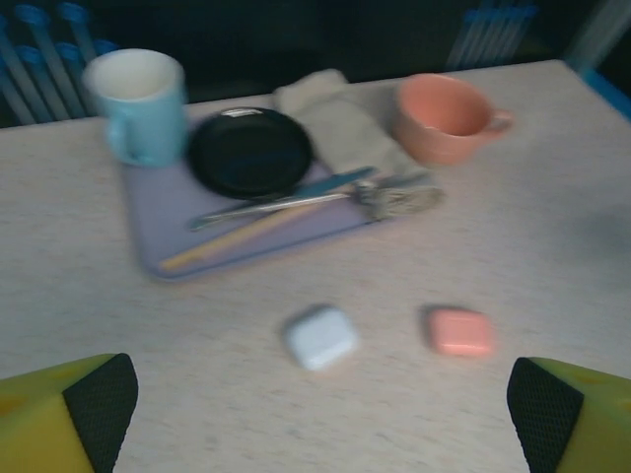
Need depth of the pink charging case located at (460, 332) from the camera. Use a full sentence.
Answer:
The camera depth at the pink charging case located at (460, 332) is 13.8 inches.
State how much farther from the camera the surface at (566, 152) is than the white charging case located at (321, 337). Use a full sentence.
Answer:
Seen from the camera, the surface at (566, 152) lies further off than the white charging case located at (321, 337) by about 8.4 inches.
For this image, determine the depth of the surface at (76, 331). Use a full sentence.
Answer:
The surface at (76, 331) lies at roughly 13.1 inches from the camera.
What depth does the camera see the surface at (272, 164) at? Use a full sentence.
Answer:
The photo places the surface at (272, 164) at a depth of 17.6 inches.
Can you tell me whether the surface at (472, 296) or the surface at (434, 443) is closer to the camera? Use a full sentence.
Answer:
Comparing the surface at (472, 296) and the surface at (434, 443), the smaller distance from the camera belongs to the surface at (434, 443).
